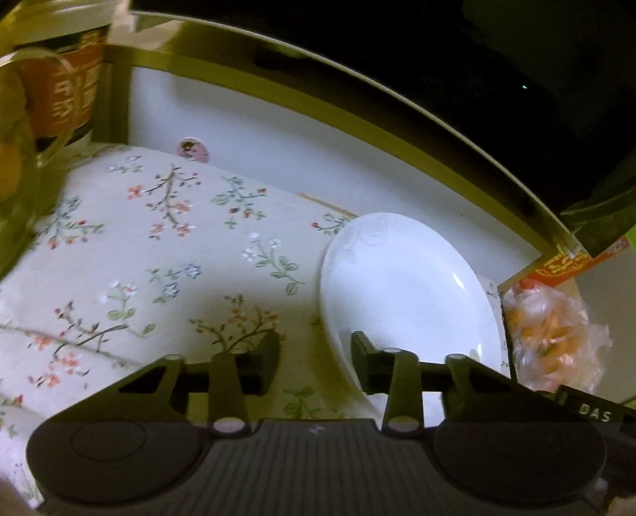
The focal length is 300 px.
Between the floral tablecloth seen at (159, 258) and the white panel seen at (278, 131), the distance is fourteen centimetres.
Between the white plate seen at (401, 286) and the point at (465, 369), the distance is fourteen centimetres.
Between the point at (205, 72) and the point at (457, 206), the distance is twenty-five centimetres.
Between the point at (260, 254) and the point at (425, 254), the distance is thirteen centimetres.
